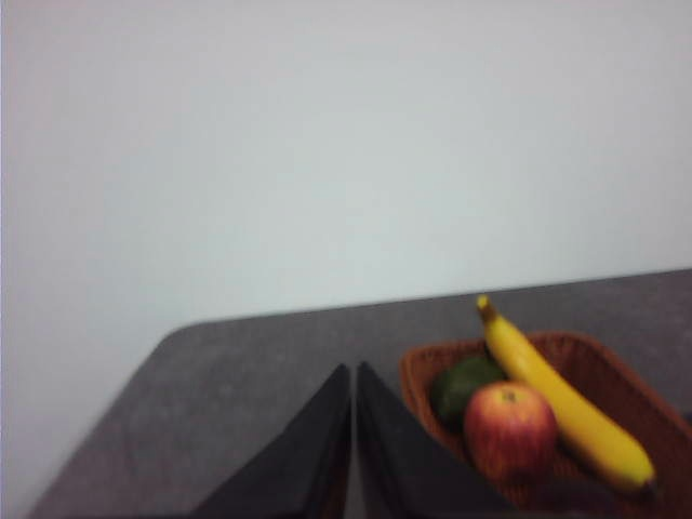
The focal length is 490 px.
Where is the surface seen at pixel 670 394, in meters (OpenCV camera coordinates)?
(0.309, 0.131, 0.482)

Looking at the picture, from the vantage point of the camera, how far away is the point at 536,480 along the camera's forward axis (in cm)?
36.7

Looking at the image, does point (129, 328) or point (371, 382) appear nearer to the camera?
point (371, 382)

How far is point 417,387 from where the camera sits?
1.437 ft

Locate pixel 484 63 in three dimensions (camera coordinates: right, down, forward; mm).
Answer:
(175, -265, 663)

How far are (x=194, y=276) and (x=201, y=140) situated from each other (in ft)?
0.663

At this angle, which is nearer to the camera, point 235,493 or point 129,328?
point 235,493

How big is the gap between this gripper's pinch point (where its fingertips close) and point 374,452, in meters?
0.033

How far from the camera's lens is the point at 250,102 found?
656 millimetres

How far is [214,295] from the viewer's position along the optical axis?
0.750 metres

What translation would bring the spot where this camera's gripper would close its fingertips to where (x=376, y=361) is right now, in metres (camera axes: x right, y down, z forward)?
(0.027, 0.096, 0.482)

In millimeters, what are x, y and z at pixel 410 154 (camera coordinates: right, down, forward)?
(79, -151, 696)

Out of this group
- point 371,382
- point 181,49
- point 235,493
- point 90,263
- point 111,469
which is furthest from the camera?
point 90,263

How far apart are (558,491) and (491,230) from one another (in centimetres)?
49.5

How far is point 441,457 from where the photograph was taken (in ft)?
0.262

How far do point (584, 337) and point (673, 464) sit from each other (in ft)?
0.501

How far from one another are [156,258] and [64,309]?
6.35 inches

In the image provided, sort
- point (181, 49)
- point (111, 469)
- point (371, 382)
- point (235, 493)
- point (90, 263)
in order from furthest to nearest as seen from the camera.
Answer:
1. point (90, 263)
2. point (181, 49)
3. point (111, 469)
4. point (371, 382)
5. point (235, 493)

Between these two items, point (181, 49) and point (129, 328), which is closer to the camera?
point (181, 49)

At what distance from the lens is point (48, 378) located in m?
0.770

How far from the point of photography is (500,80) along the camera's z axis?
0.672 meters

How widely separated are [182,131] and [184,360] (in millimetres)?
307

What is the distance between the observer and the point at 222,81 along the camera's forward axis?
64.5 cm

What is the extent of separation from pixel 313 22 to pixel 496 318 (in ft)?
1.441

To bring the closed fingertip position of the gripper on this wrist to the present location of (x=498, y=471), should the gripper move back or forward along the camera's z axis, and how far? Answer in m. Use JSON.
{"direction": "forward", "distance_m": 0.242}

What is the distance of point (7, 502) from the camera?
0.833m

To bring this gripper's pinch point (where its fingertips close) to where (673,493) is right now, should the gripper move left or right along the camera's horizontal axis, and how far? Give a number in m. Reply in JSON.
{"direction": "right", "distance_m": 0.215}
